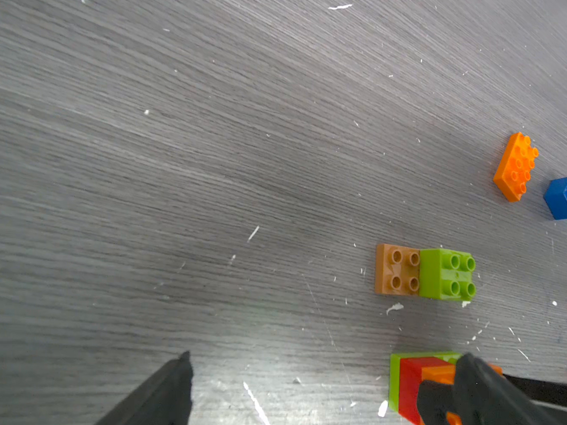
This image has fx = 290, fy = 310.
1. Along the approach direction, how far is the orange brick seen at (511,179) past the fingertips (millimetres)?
193 millimetres in the pointing direction.
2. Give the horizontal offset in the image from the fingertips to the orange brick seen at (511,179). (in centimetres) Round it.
About 18 centimetres to the right.
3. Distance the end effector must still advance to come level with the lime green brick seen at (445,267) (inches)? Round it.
4 inches more.
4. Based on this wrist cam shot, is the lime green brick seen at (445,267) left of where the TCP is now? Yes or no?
no
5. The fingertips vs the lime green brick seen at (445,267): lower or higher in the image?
The fingertips are lower in the image.
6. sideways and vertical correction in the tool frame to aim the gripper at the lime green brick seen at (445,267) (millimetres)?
Go 87 millimetres to the right and 28 millimetres down.
